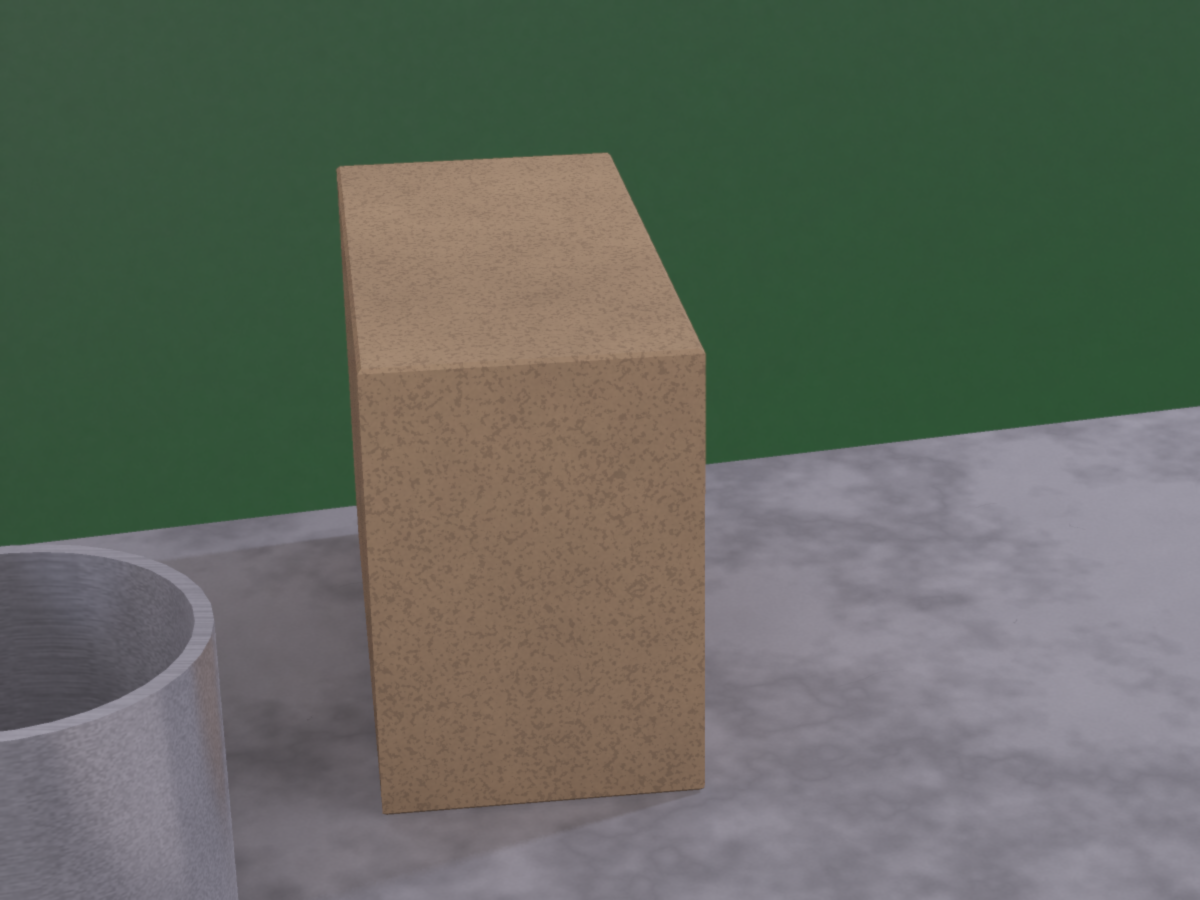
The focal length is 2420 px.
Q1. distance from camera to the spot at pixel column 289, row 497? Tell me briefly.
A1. Around 222.8 centimeters.

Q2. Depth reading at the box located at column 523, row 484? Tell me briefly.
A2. Close to 44.9 centimeters.

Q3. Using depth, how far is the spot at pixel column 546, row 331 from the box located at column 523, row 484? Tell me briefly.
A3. Around 2.9 centimeters, point to point.

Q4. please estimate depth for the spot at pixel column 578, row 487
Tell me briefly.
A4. About 45.0 centimeters from the camera.

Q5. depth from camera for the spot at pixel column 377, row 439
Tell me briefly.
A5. It's about 44.2 centimeters away.

